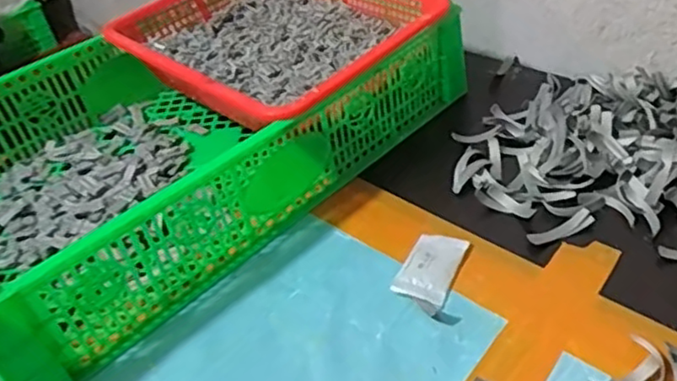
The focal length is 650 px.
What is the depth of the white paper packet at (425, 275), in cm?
48.1
